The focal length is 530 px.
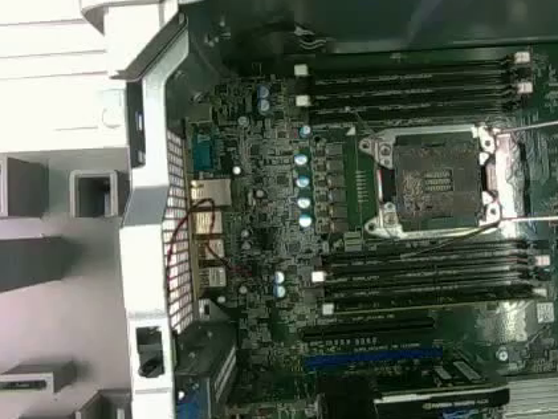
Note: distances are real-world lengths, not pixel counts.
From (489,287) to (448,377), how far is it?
0.268 ft

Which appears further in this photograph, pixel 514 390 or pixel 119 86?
pixel 514 390

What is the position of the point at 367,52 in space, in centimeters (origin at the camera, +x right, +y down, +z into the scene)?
(6.1, -10.9, 35.7)

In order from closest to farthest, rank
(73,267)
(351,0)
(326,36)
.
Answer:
(351,0) → (326,36) → (73,267)

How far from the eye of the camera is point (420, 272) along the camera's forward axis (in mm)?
352

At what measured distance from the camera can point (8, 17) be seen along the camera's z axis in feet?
1.27

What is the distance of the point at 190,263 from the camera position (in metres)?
0.32

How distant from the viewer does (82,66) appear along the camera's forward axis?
385mm

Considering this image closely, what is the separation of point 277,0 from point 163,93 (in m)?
0.08

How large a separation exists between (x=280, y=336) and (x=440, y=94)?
0.20 meters

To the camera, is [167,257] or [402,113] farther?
[402,113]

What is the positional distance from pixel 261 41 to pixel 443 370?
0.23 meters

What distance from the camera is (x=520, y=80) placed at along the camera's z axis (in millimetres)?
338

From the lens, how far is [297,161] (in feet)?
1.15

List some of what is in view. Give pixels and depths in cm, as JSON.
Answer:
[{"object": "socket", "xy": [435, 182], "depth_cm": 35.2}, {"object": "motherboard", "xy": [289, 216], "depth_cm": 35.9}]

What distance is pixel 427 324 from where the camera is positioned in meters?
0.35

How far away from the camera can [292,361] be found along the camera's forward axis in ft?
1.17

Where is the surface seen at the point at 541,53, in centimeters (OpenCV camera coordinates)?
(18.3, -10.9, 35.2)
